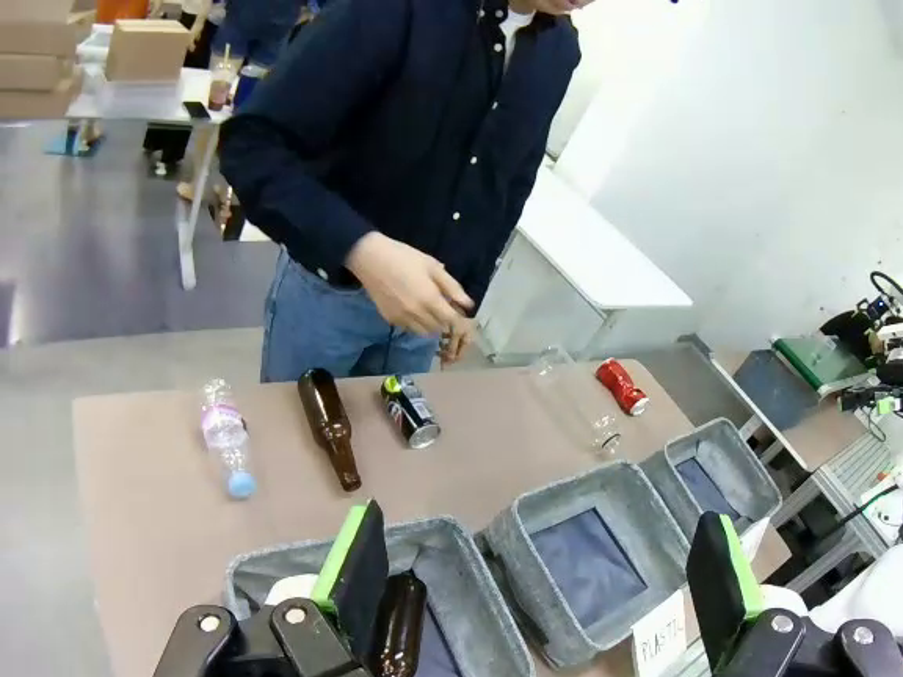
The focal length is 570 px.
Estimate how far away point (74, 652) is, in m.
0.919
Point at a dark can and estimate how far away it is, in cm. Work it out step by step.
Location: (405, 403)
Endpoints: (390, 376), (427, 445)
Size in the image = sqrt((427 - 390)**2 + (445 - 376)**2) = 78 px
Real size ~ 10.4 cm
Distance = focal length * real size / size in the image = 570 * 10.4 / 78 = 76.0 cm
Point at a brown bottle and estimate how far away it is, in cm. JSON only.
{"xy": [319, 392], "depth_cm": 66.7}
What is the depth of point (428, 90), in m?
0.602
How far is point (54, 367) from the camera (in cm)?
127.2
